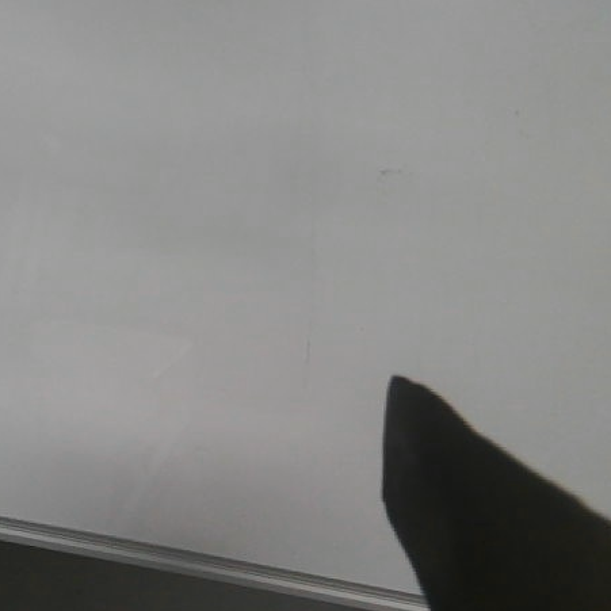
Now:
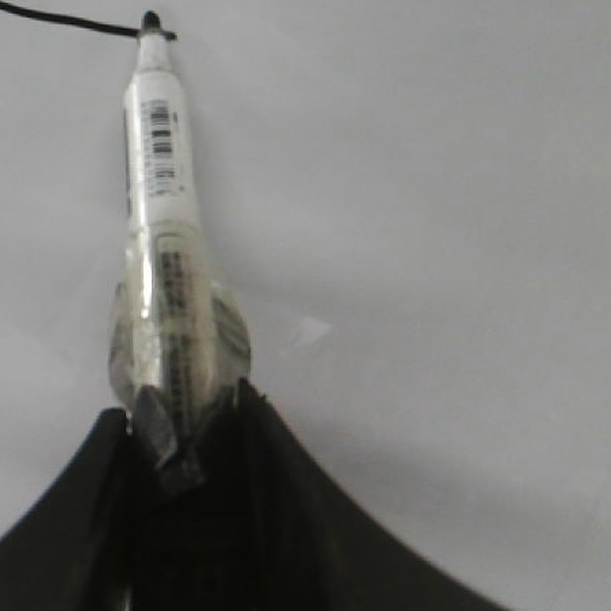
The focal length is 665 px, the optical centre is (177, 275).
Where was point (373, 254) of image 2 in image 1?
[134, 68]
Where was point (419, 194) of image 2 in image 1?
[152, 20]
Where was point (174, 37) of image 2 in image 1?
out of view
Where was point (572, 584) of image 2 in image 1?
[305, 299]
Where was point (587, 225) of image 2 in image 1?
[242, 22]
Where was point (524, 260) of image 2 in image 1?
[217, 53]
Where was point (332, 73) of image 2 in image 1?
out of view
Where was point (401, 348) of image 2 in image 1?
[165, 137]
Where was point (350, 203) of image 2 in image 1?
[114, 34]
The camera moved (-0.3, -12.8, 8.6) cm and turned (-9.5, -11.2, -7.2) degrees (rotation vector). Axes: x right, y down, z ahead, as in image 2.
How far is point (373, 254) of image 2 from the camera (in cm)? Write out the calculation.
Match in image 1: (134, 68)
Lens distortion: small
Without the rotation = (134, 68) rotated by (9.5, 11.2, 7.2) degrees = (302, -59)
Shift in y = -59 - 254 = -313 px
Pixels from centre = -59 - 275 = -334 px
Depth = (focal length * move down - pixels from centre * move ahead) / shift = (665 * (-12.8) - (-334) * 8.6) / (-313) = (-8512 - (-2872.4)) / (-313) = -5639.6 / (-313) = 18.0 cm
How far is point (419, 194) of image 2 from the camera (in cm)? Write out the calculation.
Match in image 1: (152, 20)
Lens distortion: small
Without the rotation = (152, 20) rotated by (9.5, 11.2, 7.2) degrees = (329, -115)
Shift in y = -115 - 194 = -309 px
Pixels from centre = -115 - 275 = -390 px
Depth = (focal length * move down - pixels from centre * move ahead) / shift = (665 * (-12.8) - (-390) * 8.6) / (-309) = (-8512 - (-3354)) / (-309) = -5158 / (-309) = 16.7 cm
